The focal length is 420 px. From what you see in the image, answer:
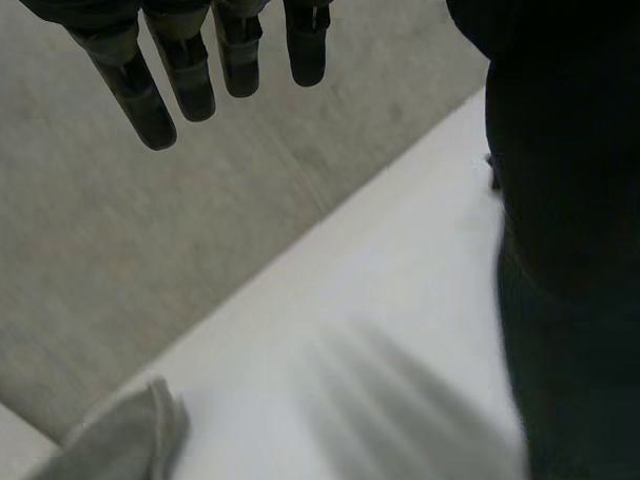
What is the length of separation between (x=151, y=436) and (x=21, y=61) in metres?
0.515

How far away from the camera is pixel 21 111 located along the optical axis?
559mm

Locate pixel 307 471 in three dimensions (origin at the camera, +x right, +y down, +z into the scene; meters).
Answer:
(-0.009, 0.165, 0.293)

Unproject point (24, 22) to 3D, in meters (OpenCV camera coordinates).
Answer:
(-0.391, -0.288, 0.544)

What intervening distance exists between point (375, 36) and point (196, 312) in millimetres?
560

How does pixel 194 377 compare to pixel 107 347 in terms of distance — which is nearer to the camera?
pixel 194 377

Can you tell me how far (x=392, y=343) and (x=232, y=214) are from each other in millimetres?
410

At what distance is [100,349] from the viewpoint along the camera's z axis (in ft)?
2.121

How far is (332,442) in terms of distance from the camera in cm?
30.0

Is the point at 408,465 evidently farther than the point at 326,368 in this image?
No

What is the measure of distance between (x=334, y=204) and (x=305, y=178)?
7.1 cm

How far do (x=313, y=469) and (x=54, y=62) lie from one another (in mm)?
606

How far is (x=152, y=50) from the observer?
59.8cm

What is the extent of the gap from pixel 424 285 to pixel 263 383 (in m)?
0.190

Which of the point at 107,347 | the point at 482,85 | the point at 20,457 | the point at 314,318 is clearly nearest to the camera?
the point at 314,318

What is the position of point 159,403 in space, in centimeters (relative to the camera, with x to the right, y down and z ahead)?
(-15.7, 16.0, 40.2)

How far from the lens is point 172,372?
0.591 m

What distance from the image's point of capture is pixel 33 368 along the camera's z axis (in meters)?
0.618

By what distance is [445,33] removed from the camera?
29.67 inches

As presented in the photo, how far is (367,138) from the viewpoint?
2.419ft

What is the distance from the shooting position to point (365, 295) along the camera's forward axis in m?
0.436

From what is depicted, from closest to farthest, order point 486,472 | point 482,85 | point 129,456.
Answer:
point 486,472 < point 129,456 < point 482,85

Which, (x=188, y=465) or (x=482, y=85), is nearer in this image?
(x=188, y=465)
